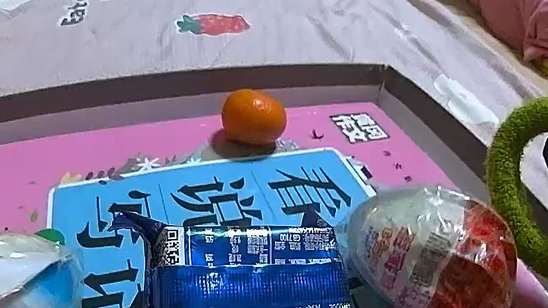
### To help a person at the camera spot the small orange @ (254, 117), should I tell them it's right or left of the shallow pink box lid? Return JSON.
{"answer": "right"}

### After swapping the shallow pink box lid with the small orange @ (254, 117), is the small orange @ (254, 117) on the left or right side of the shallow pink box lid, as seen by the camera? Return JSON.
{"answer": "left"}

